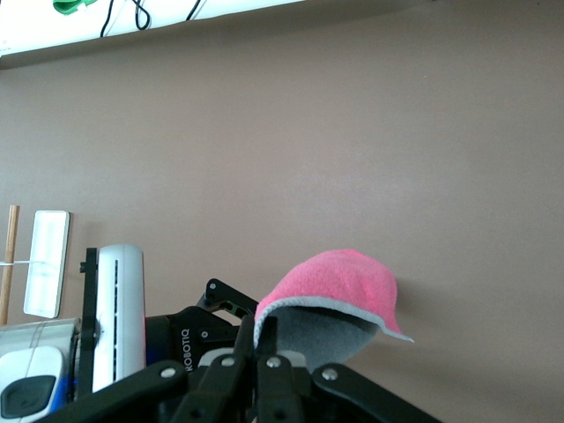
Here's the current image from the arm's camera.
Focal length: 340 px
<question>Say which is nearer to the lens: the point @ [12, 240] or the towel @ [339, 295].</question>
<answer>The towel</answer>
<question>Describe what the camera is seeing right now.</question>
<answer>A black gripper points up at a plain beige-grey surface with a pink and grey cloth draped at its tip, and some white and clear items sit at the left.</answer>
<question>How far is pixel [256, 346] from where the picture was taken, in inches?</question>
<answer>About 5.1 inches</answer>
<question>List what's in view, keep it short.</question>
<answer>Pink and grey cloth, black gripper, white panels, clear-sided container, wooden stick, dark cables, green item</answer>
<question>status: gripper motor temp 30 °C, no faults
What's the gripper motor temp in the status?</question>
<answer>The gripper motor temp is 30 °C.</answer>
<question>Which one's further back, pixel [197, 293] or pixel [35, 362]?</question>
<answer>Pixel [197, 293]</answer>
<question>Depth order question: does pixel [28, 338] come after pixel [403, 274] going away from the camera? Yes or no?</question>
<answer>No</answer>
